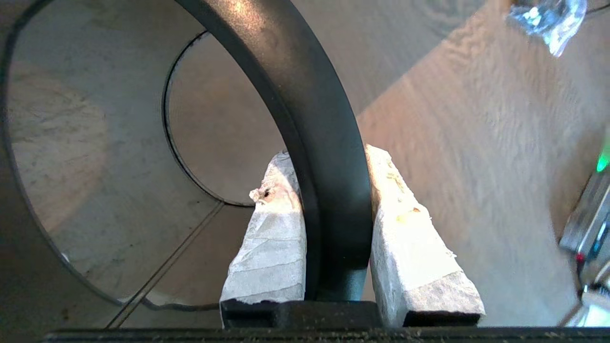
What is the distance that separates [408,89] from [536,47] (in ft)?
1.246

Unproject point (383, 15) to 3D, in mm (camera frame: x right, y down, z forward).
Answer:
(163, -330, 638)

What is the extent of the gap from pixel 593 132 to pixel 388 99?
0.615 m

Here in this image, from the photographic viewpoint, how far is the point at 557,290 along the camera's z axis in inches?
33.07

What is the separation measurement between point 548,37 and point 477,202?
452mm

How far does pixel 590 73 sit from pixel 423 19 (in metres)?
0.510

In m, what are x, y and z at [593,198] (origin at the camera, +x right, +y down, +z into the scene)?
(0.731, 0.062, 0.772)

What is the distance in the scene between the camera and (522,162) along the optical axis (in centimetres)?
75.4

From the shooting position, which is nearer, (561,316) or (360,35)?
(360,35)

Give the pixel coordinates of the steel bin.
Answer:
(305,143)

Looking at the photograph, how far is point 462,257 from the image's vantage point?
72.3cm

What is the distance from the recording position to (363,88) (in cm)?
64.0

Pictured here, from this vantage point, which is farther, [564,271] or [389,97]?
[564,271]

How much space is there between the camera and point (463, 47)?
699mm

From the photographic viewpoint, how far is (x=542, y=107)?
763 mm

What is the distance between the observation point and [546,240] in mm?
803

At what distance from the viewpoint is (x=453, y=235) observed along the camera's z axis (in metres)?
0.724
